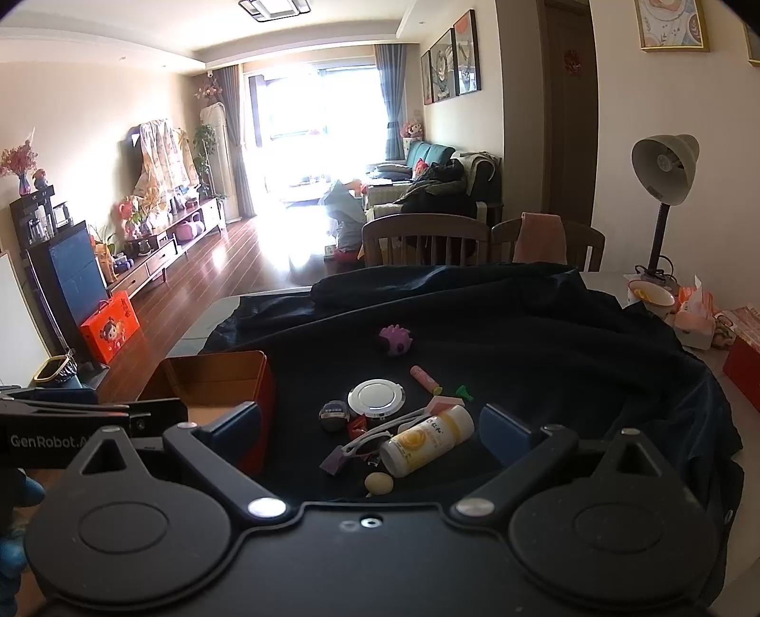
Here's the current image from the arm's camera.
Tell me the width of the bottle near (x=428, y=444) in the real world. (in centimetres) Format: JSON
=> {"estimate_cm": 4.5}
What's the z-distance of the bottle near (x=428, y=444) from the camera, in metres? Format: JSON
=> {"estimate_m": 0.367}
